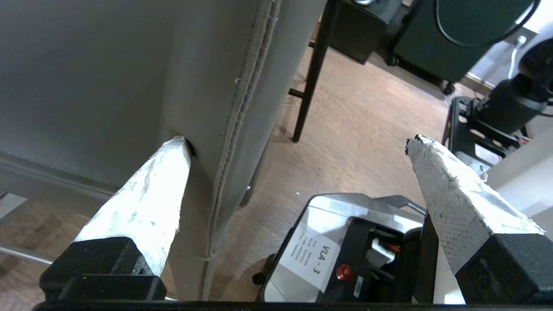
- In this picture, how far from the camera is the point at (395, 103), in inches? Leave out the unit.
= 51.7
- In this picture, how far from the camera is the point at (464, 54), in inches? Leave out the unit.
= 48.3
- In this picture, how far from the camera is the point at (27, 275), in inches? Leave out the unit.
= 24.0
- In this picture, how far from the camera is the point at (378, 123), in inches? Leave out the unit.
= 47.6
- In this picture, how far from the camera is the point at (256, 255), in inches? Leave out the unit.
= 31.4
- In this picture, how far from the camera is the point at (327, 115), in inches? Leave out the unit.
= 45.7
